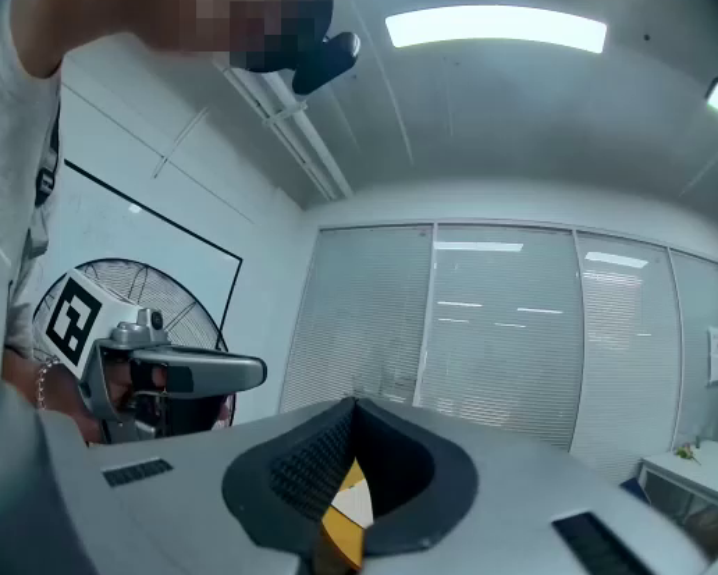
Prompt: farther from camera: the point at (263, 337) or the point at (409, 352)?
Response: point at (263, 337)

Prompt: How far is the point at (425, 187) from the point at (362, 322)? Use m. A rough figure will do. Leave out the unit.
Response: 1.4

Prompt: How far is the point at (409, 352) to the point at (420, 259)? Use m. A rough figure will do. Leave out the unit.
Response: 0.7

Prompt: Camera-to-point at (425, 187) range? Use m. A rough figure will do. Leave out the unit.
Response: 1.9

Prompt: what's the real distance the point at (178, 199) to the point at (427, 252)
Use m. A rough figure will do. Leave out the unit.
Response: 1.9

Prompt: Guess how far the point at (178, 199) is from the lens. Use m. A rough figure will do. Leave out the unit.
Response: 1.1

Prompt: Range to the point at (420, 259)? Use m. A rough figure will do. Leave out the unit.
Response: 1.7

